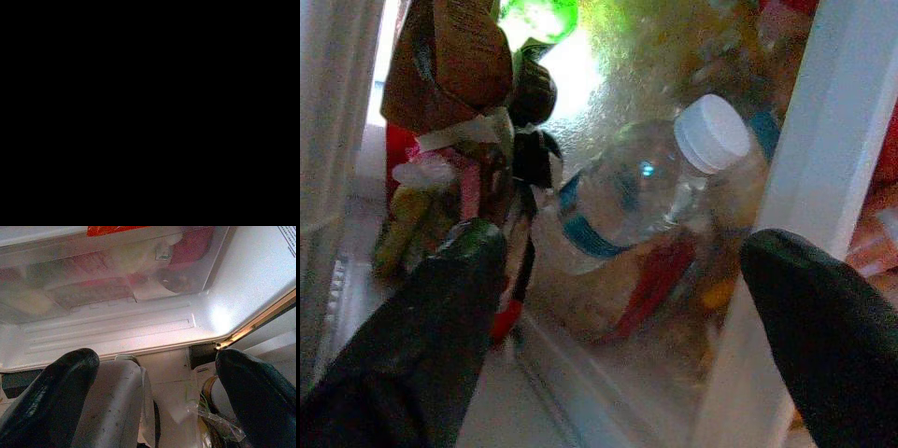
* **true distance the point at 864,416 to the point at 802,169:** 96 mm
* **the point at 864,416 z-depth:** 62 mm
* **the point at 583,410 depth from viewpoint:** 250 mm
